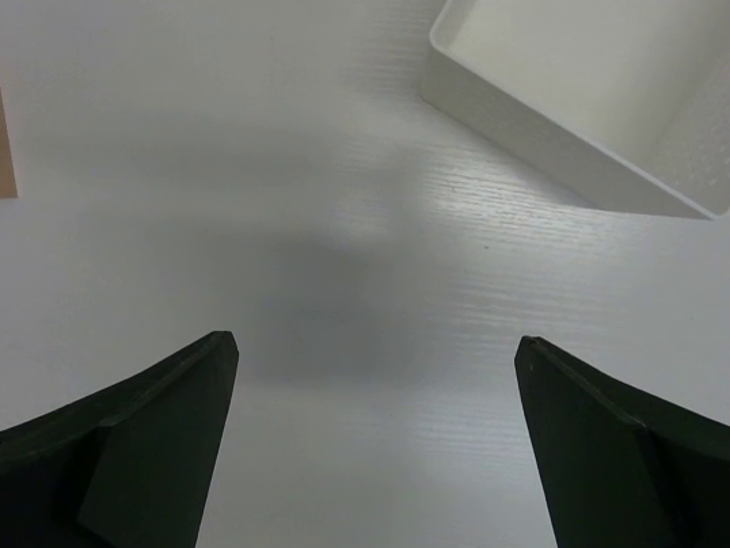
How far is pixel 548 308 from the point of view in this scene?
0.28m

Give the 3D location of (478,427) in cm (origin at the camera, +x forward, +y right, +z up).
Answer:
(29.7, 6.3, -8.6)

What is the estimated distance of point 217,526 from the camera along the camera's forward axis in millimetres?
316

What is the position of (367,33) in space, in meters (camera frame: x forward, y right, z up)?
(0.270, 0.001, 0.122)

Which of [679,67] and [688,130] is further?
[679,67]

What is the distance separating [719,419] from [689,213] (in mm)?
165

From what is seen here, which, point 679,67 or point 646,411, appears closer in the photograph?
point 646,411

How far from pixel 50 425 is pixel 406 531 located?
0.877 feet

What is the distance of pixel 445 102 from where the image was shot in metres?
0.25

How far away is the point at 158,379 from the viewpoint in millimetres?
107

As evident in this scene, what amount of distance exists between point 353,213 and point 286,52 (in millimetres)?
89

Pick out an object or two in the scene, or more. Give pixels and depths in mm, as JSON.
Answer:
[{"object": "white rectangular tray", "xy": [555, 129], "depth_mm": 184}]

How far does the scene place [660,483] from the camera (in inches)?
2.80

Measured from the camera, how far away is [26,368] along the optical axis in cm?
30.9

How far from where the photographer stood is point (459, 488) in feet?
0.99

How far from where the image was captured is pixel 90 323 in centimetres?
30.3

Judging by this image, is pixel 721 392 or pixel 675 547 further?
pixel 721 392

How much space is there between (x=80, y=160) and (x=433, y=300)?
204 mm
